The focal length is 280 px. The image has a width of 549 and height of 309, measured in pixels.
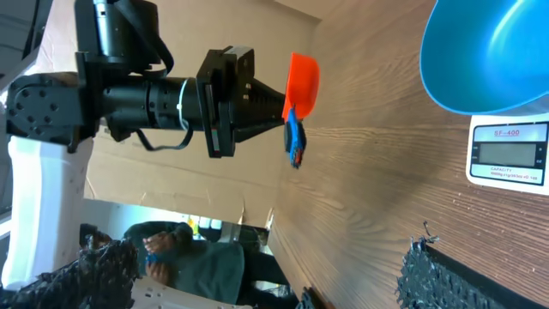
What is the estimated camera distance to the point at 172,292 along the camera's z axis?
0.401 meters

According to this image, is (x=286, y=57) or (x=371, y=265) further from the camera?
(x=286, y=57)

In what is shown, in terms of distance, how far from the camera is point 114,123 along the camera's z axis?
0.284 m

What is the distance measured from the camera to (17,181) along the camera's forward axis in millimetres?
277

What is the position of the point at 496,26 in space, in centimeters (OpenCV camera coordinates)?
(22.3, -12.7, 27.5)

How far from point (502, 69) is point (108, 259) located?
35.1 cm

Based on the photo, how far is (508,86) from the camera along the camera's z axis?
26.0 cm

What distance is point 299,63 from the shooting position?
0.823ft

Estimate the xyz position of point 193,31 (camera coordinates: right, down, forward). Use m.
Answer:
(-0.247, -0.382, 0.869)

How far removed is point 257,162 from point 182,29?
496mm

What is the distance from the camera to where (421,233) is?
365 millimetres

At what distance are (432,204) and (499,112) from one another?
190 mm

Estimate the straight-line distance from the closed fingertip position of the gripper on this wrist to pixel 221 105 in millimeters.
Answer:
192

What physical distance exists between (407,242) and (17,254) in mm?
470

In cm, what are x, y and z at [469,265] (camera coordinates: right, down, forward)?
(21.3, 12.1, 29.7)

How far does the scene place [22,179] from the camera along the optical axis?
0.277 metres

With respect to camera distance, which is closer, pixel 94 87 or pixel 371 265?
pixel 94 87

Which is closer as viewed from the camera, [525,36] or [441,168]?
[525,36]

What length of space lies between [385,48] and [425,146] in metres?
0.240

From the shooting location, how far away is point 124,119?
11.09 inches

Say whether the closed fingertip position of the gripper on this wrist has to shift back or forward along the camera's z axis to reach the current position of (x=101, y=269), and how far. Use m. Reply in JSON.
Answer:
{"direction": "back", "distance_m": 0.019}

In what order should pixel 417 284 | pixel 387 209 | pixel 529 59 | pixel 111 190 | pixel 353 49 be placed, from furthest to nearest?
1. pixel 111 190
2. pixel 353 49
3. pixel 387 209
4. pixel 529 59
5. pixel 417 284

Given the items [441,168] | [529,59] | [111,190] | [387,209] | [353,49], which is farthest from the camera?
[111,190]

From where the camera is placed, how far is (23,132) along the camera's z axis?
10.30 inches

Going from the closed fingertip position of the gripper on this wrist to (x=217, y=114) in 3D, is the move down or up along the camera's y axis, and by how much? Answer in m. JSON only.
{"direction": "up", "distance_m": 0.072}

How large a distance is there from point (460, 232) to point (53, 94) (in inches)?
17.30

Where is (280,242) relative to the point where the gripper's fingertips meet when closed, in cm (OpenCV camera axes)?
(2.6, 23.4, 74.7)
